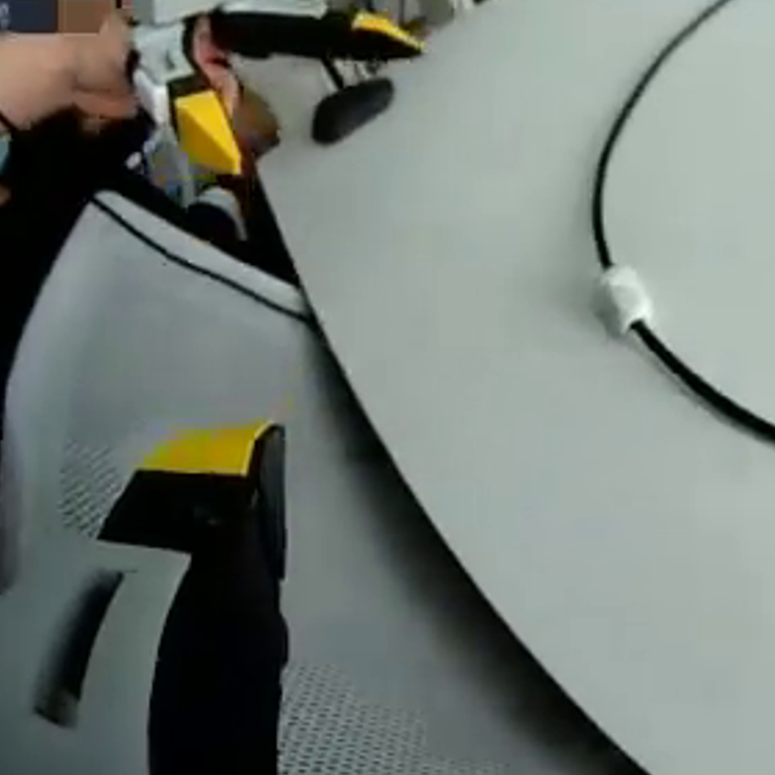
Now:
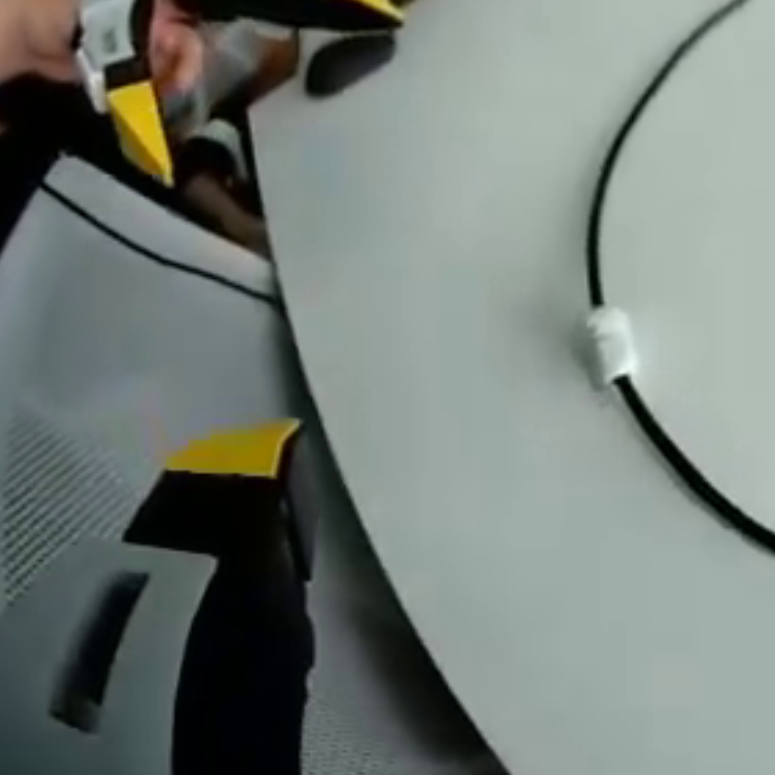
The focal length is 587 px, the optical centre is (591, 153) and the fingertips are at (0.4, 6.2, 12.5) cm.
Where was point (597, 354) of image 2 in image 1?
[613, 305]
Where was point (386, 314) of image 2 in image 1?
[414, 310]
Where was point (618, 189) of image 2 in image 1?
[615, 175]
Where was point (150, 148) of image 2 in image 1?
[222, 143]
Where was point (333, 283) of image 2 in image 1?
[363, 289]
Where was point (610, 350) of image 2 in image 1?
[624, 299]
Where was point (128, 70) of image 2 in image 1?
[191, 83]
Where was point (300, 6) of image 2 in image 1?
[330, 40]
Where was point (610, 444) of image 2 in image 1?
[631, 381]
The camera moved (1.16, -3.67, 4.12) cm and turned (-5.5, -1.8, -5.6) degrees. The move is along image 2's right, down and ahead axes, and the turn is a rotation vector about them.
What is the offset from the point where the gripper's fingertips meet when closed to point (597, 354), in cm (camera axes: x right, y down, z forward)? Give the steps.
Match in image 1: (613, 305)
Lens distortion: small
Corrected for the turn = (613, 305) rotated by (5.5, 1.8, 5.6) degrees = (619, 249)
Shift in y = 249 - 354 = -105 px
Pixels from centre = 249 - 153 = 96 px
Depth = (focal length * move down - pixels from centre * move ahead) / shift = (587 * (-3.67) - 96 * 4.12) / (-105) = (-2154.29 - 395.52) / (-105) = -2549.81 / (-105) = 24.3 cm
Right of the camera ~ 0.3 cm
Down from the camera ~ 8.7 cm
Offset = (right, down, depth) - fingertips = (0.3, 8.7, 24.3) - (0.4, 6.2, 12.5) = (-0.1, 2.5, 11.8) cm
Would the fingertips close on that exact spot? no
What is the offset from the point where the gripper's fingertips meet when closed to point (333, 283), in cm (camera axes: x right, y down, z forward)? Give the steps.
Match in image 1: (363, 289)
Lens distortion: large, but it mostly cancels out here
Corrected for the turn = (363, 289) rotated by (5.5, 1.8, 5.6) degrees = (378, 208)
Shift in y = 208 - 283 = -75 px
Pixels from centre = 208 - 153 = 55 px
Depth = (focal length * move down - pixels from centre * move ahead) / shift = (587 * (-3.67) - 55 * 4.12) / (-75) = (-2154.29 - 226.6) / (-75) = -2380.89 / (-75) = 31.7 cm
Right of the camera ~ -15.2 cm
Down from the camera ~ 7.7 cm
Offset = (right, down, depth) - fingertips = (-15.2, 7.7, 31.7) - (0.4, 6.2, 12.5) = (-15.6, 1.5, 19.2) cm
Would the fingertips close on that exact spot? no
